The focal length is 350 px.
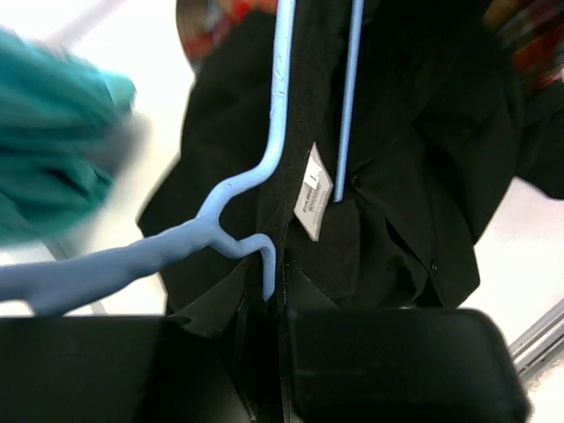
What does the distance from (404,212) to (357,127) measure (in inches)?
2.55

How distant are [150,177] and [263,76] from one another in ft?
0.450

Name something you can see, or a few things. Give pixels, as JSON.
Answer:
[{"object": "hanger", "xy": [280, 106]}]

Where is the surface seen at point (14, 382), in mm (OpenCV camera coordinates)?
(-24, 15, 31)

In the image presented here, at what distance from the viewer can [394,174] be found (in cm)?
23.0

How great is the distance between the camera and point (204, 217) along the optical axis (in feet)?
0.317

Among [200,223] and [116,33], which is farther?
[116,33]

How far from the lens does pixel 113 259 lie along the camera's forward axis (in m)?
0.075

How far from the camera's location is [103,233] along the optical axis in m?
0.307

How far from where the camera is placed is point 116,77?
0.239 m

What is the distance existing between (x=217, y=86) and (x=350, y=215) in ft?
0.479

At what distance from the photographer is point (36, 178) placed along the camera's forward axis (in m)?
0.223

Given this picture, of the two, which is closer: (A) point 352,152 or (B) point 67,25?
(A) point 352,152

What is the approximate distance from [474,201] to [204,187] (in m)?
0.193

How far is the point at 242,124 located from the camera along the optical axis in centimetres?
24.6

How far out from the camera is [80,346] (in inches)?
1.28

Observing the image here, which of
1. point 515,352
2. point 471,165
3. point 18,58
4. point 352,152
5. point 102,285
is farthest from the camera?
point 515,352

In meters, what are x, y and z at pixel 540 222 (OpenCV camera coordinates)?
(0.239, 0.006, 0.317)
